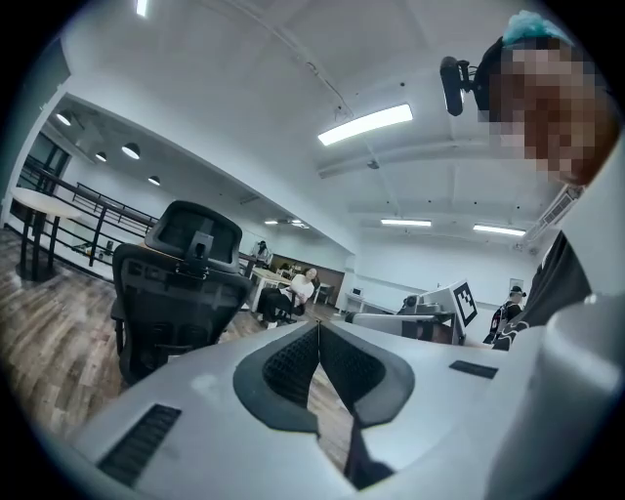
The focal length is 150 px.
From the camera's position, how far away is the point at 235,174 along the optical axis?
2.245 m

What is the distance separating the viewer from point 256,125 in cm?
235.3

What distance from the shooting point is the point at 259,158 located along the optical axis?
2568 mm

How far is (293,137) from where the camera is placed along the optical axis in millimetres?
2646

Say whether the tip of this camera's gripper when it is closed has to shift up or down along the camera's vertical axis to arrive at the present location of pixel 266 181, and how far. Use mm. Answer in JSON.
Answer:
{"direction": "up", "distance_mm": 1398}

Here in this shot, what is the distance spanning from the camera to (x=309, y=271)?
8.755ft

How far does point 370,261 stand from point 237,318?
14.137 ft

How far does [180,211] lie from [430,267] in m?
5.120

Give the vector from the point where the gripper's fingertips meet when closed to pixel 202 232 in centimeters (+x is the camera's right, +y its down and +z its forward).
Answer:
(-36.5, -10.3, 29.4)

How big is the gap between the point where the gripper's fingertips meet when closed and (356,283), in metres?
5.274

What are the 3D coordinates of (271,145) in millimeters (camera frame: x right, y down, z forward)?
(-907, -2211, 2704)

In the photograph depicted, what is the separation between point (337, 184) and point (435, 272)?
3780 millimetres

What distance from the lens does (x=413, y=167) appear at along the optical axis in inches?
94.32

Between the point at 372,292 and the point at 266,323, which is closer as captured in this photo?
the point at 266,323

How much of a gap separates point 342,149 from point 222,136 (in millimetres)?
2315

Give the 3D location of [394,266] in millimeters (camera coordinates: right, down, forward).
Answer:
(2555, 572, 4384)

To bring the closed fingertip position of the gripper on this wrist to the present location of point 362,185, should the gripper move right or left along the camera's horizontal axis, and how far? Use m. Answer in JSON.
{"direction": "right", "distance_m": 1.204}

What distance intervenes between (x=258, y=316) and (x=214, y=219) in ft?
9.051

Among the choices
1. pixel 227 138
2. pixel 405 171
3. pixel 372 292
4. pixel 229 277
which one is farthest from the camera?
pixel 372 292

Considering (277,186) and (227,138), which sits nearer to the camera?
(227,138)

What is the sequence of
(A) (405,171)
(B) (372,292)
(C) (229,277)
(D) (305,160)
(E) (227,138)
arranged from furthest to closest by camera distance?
(B) (372,292) → (D) (305,160) → (A) (405,171) → (E) (227,138) → (C) (229,277)

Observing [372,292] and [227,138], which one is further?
[372,292]

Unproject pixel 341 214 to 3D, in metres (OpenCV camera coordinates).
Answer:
(0.864, -1.100, 4.635)

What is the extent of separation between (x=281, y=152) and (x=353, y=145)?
1.541 m

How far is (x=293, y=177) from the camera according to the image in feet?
10.582

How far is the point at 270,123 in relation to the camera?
2.464 meters

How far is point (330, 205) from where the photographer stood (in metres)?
4.240
